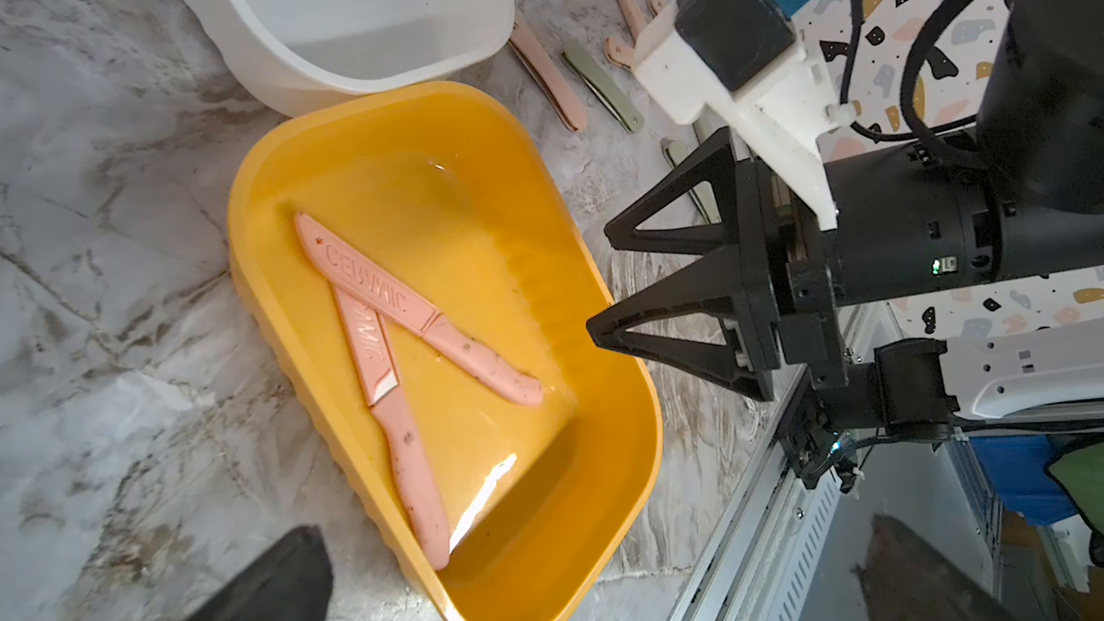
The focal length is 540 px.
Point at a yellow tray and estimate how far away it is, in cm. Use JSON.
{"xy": [416, 169], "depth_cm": 32.2}
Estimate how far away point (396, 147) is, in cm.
30.7
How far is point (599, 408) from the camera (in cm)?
34.7
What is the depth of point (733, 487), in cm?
45.9
